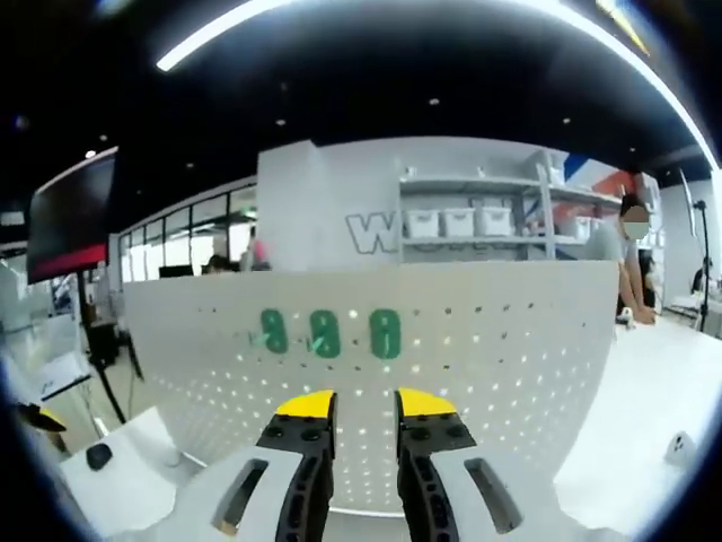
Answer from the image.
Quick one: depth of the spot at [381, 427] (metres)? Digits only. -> 0.21
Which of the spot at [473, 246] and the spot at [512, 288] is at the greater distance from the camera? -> spot at [473, 246]
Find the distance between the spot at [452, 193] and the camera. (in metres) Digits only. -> 2.36
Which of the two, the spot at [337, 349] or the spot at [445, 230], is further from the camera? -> spot at [445, 230]
